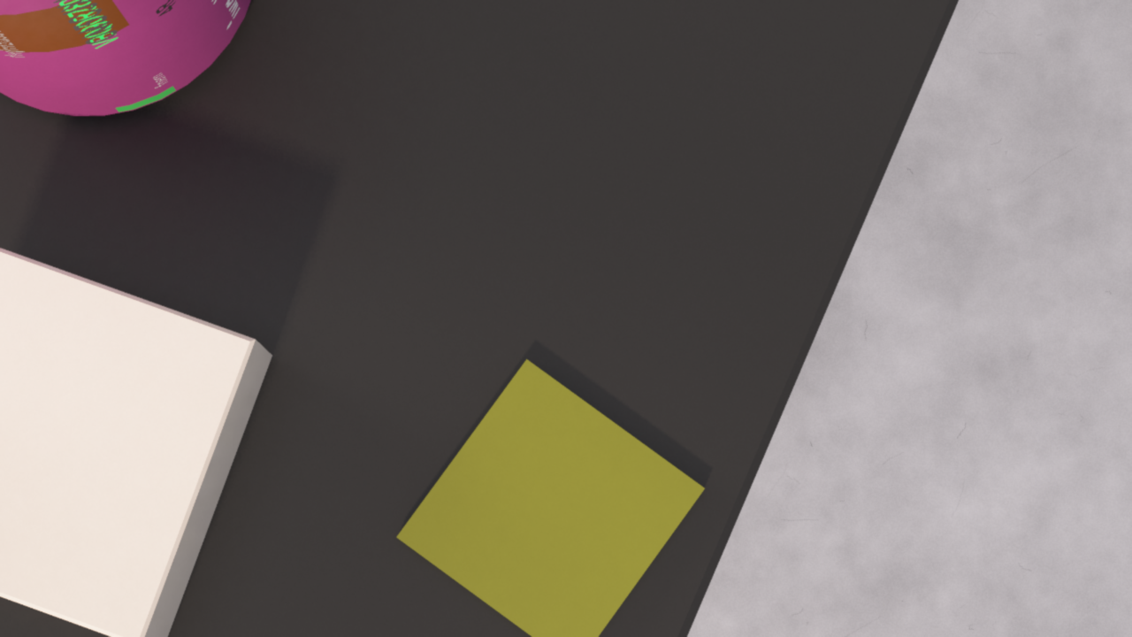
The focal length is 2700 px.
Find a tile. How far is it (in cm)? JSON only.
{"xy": [550, 510], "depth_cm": 57.4}
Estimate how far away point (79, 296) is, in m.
0.548
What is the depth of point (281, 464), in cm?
57.8
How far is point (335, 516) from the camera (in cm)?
57.7
